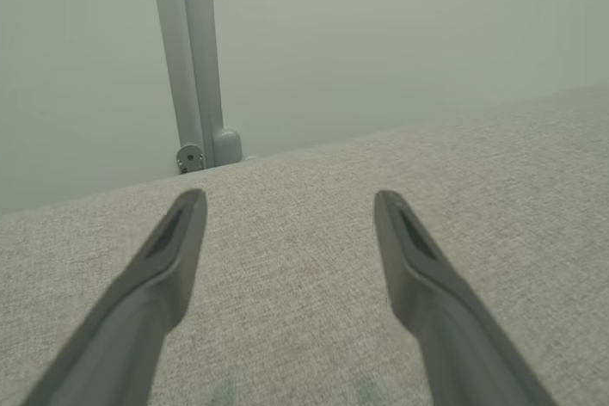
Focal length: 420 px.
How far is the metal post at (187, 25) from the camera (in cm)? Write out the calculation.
Physical size ~ 6.9 cm
Opposite edges: (161, 29), (215, 21)
Size in pixels = sqrt((215 - 161)**2 + (29 - 21)**2) = 55 px
Depth = focal length * physical size / size in pixels = 420 * 6.9 / 55 = 52.7 cm
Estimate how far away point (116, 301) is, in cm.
7.0
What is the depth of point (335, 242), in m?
0.204
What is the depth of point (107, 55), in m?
0.487
